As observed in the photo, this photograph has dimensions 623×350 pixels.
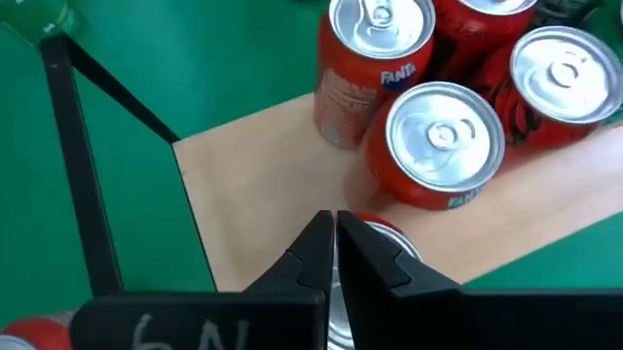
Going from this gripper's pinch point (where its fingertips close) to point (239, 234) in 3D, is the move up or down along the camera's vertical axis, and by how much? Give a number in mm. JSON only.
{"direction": "down", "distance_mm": 31}

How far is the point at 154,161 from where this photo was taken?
1.019ft

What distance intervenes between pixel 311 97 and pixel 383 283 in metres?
0.238

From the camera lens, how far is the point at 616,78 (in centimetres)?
15.4

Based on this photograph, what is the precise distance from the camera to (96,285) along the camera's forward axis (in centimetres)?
11.5

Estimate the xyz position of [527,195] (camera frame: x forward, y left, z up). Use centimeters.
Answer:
(26.4, -18.3, -2.0)

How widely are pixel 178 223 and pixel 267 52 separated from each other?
20.0 cm

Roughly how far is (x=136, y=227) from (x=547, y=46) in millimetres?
332

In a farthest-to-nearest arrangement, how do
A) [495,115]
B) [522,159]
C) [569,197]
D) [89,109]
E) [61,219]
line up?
[89,109]
[61,219]
[569,197]
[522,159]
[495,115]

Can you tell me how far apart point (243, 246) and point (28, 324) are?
132mm

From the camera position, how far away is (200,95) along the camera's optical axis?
1.083 ft

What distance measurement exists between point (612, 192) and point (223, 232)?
326mm

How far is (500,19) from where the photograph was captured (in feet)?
0.535

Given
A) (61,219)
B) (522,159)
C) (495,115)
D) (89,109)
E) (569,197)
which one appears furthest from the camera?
(89,109)

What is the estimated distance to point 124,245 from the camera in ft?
0.949

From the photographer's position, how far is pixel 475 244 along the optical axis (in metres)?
0.254

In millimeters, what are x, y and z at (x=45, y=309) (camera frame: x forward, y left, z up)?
(274, 230, -120)

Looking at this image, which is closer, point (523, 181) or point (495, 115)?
point (495, 115)

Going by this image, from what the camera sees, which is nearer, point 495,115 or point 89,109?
point 495,115

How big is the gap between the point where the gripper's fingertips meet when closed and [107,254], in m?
0.088

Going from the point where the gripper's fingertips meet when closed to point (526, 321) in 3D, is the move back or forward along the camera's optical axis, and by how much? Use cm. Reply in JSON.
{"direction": "back", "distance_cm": 7.4}

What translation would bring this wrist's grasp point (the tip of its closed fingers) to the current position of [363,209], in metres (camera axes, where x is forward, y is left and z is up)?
(0.146, -0.033, -0.011)

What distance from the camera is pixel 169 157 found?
12.28 inches

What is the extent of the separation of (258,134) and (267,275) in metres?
0.221

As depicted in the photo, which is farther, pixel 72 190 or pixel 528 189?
pixel 528 189

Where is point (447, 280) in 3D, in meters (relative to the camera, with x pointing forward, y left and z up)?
(0.062, -0.027, -0.021)

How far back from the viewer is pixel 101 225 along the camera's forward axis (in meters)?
0.121
